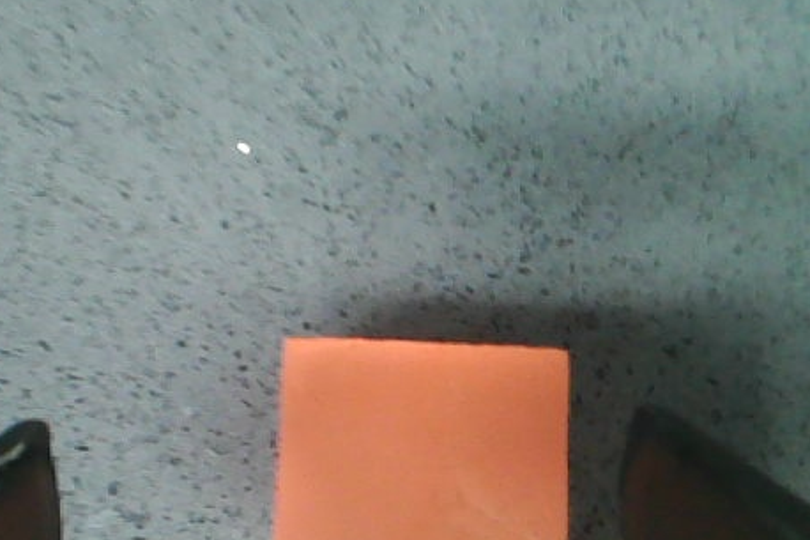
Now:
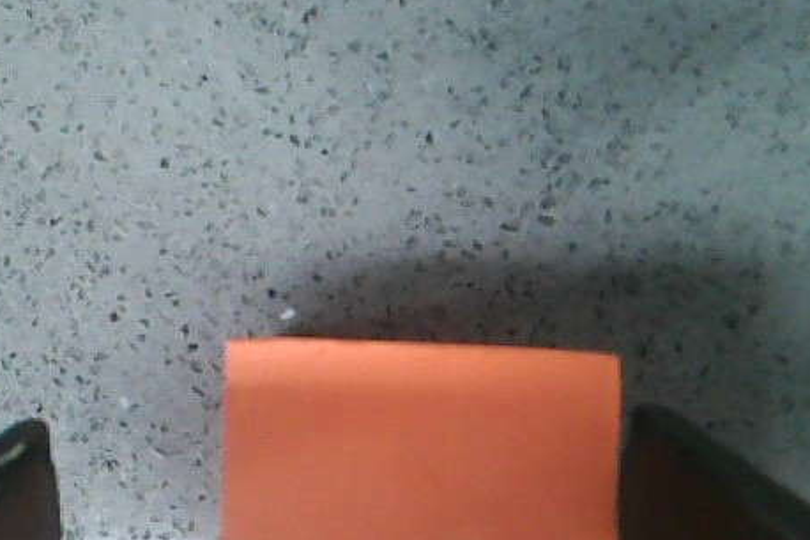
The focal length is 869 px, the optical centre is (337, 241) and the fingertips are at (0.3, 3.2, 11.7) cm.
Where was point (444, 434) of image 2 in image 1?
[442, 406]
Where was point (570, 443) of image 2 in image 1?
[533, 411]
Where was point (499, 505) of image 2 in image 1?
[481, 457]
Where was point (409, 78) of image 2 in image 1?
[416, 162]
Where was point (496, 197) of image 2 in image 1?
[484, 252]
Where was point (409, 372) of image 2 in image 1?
[417, 362]
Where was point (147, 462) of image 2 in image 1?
[204, 460]
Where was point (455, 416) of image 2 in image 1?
[450, 393]
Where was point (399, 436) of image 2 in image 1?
[409, 407]
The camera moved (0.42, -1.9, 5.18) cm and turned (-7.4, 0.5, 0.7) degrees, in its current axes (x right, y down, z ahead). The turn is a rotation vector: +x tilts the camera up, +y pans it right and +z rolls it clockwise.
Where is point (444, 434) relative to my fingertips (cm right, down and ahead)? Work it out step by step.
Match in image 1: (442, 406)
Lens distortion: small
Without the rotation = (442, 406) rotated by (7.4, -0.5, -0.7) degrees = (434, 291)
Parallax in y = 291 - 434 = -143 px
Pixels from centre = 291 - 241 = 50 px
Depth = (focal length * move down - pixels from centre * move ahead) / parallax = (869 * (-1.9) - 50 * 5.18) / (-143) = (-1651.1 - 259) / (-143) = -1910.1 / (-143) = 13.4 cm
Right of the camera = (x - centre x) * depth / focal length = (444 - 337) * 13.4 / 869 = 1.6 cm
Down from the camera = (y - centre y) * depth / focal length = (434 - 241) * 13.4 / 869 = 3.0 cm
Offset = (right, down, depth) - fingertips = (1.6, 3.0, 13.4) - (0.3, 3.2, 11.7) = (1.3, -0.2, 1.7) cm
If I closed now, would that point be between the fingertips? no
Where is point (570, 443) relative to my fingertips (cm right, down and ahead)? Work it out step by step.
Match in image 1: (533, 411)
Lens distortion: small
Without the rotation = (533, 411) rotated by (7.4, -0.5, -0.7) degrees = (523, 294)
Parallax in y = 294 - 443 = -149 px
Pixels from centre = 294 - 241 = 53 px
Depth = (focal length * move down - pixels from centre * move ahead) / parallax = (869 * (-1.9) - 53 * 5.18) / (-149) = (-1651.1 - 274.54) / (-149) = -1925.64 / (-149) = 12.9 cm
Right of the camera = (x - centre x) * depth / focal length = (570 - 337) * 12.9 / 869 = 3.5 cm
Down from the camera = (y - centre y) * depth / focal length = (443 - 241) * 12.9 / 869 = 3.0 cm
Offset = (right, down, depth) - fingertips = (3.5, 3.0, 12.9) - (0.3, 3.2, 11.7) = (3.2, -0.2, 1.2) cm
If I closed now, would that point be between the fingertips? maybe
